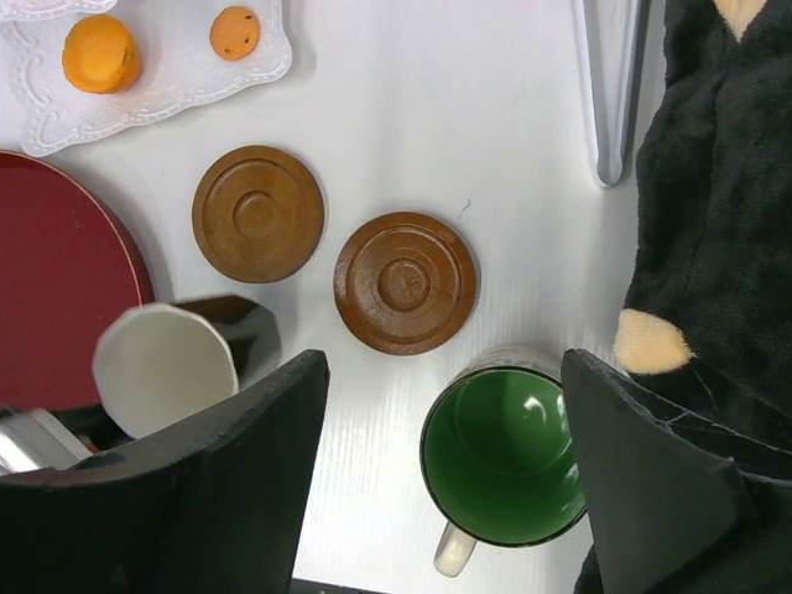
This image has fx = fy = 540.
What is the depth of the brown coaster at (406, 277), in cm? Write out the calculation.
True size ≈ 10.7 cm
Edges: (405, 213), (405, 354)
Size in the image = 354 - 213 = 141 px
Depth = focal length * true size / size in the image = 540 * 10.7 / 141 = 41.0 cm
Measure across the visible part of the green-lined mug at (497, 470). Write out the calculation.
True size ≈ 10.4 cm
Edges: (476, 361), (512, 546)
Size in the image = sqrt((512 - 476)^2 + (546 - 361)^2) = 188 px
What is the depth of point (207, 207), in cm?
43.2
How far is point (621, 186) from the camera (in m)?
0.389
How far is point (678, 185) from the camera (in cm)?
27.3
